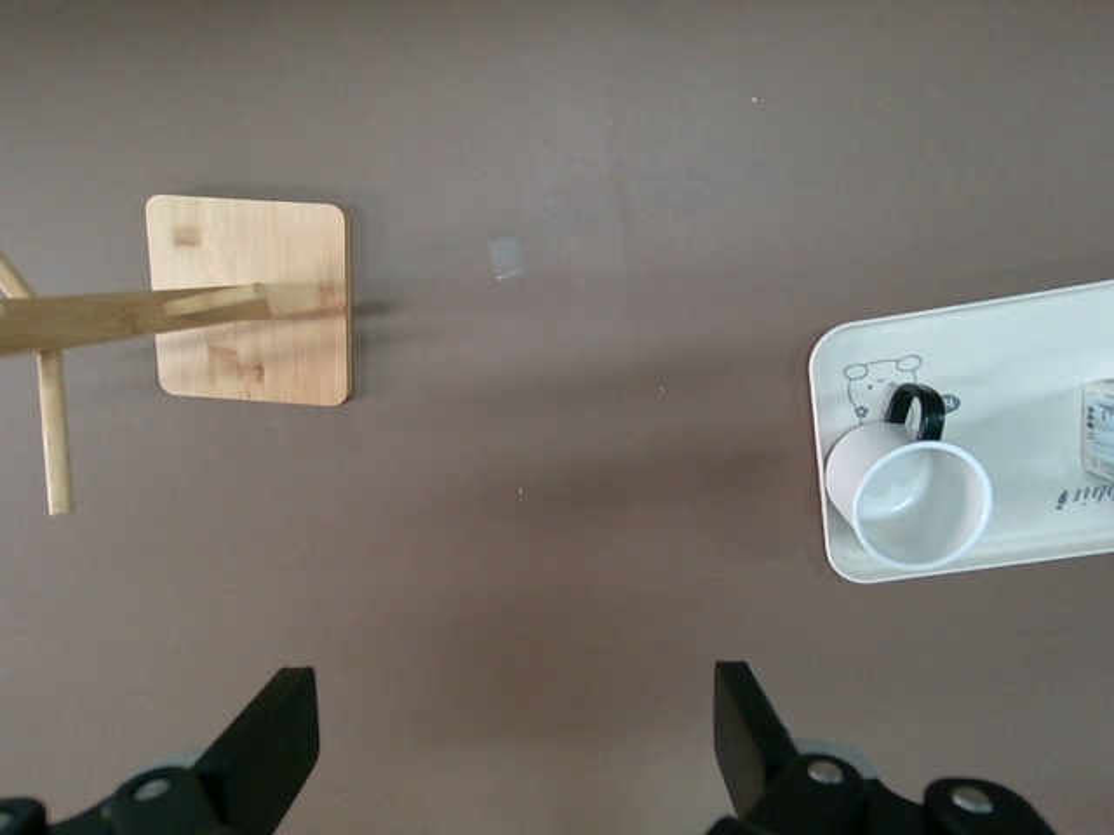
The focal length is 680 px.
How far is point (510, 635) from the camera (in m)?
0.601
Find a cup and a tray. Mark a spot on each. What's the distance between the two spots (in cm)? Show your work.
Cup: pixel (914, 494), depth ~ 54.7 cm
Tray: pixel (1012, 364), depth ~ 51.8 cm
Offset across the image ~ 12.1 cm
Depth offset = 54.7 - 51.8 = 2.9 cm
Distance = sqrt(offset across the image**2 + depth offset**2) = sqrt(12.1**2 + 2.9**2) = 12.4 cm
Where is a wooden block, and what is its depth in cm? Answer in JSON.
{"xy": [206, 242], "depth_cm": 53.5}
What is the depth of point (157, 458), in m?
0.587
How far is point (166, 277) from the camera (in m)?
0.544
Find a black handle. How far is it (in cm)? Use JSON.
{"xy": [930, 430], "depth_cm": 47.6}
